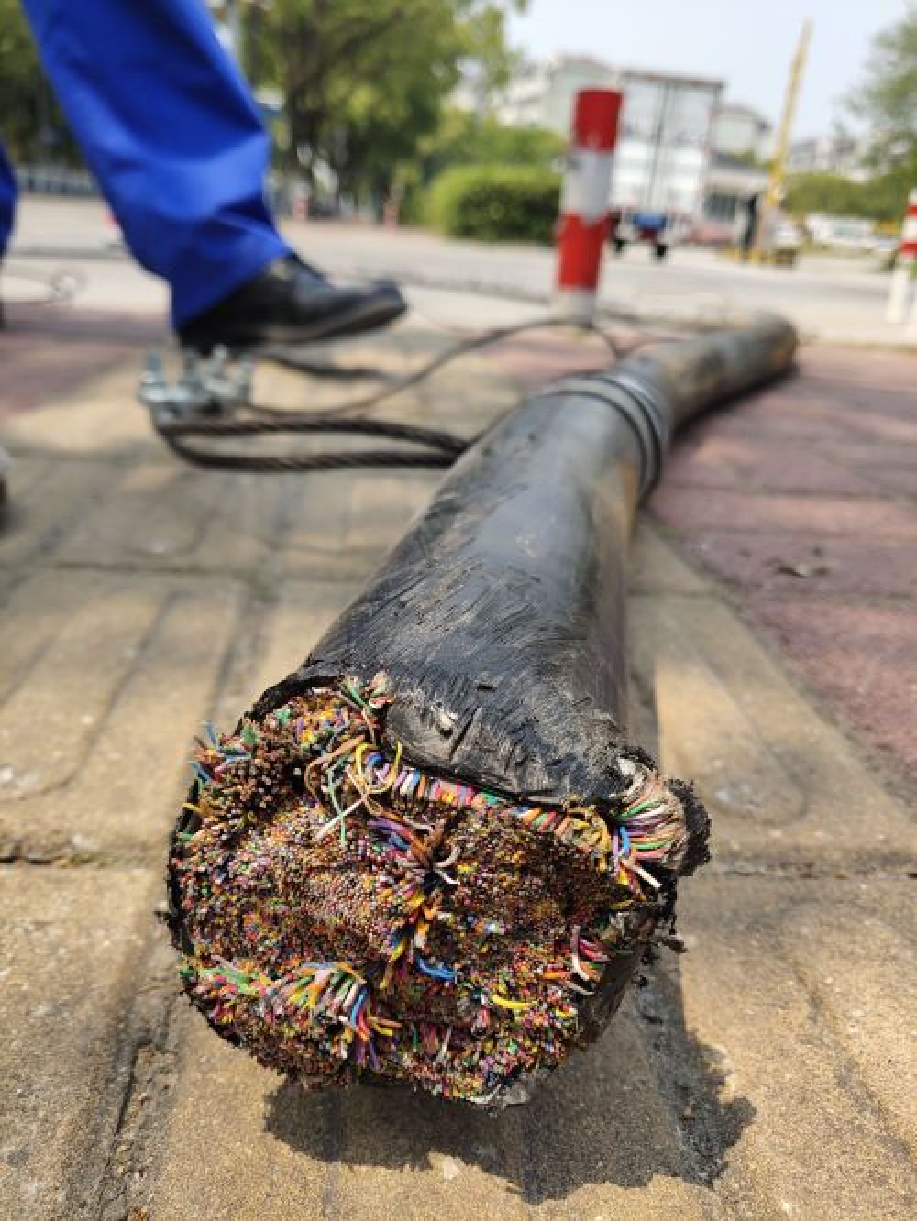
Along its longest axis, the black leather shoe at 290,310 measures 0.26 metres.
The real-world width of the black leather shoe at 290,310 is close to 0.10 metres.
